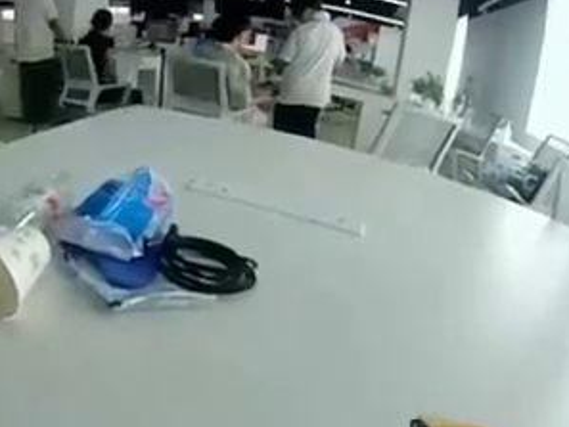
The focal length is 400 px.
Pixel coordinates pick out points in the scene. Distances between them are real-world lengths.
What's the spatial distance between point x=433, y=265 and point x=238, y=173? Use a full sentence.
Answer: Taking depth into account, point x=433, y=265 and point x=238, y=173 are 39.9 cm apart.
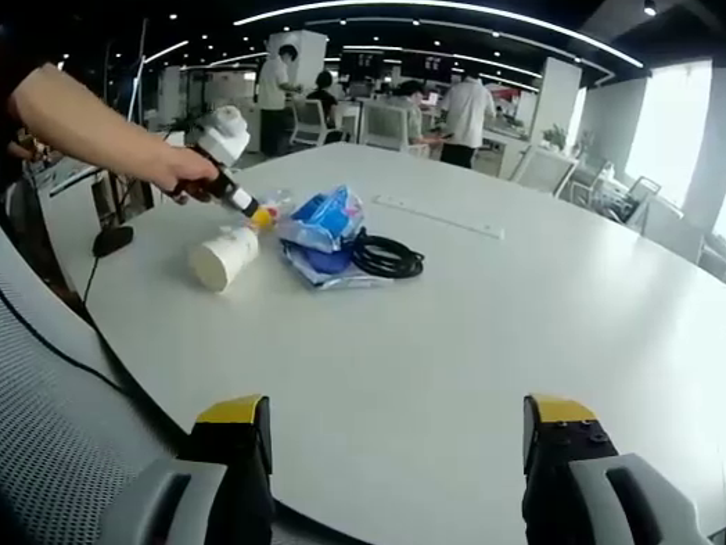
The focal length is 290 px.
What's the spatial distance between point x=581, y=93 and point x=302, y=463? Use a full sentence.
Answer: Taking depth into account, point x=581, y=93 and point x=302, y=463 are 619.8 cm apart.
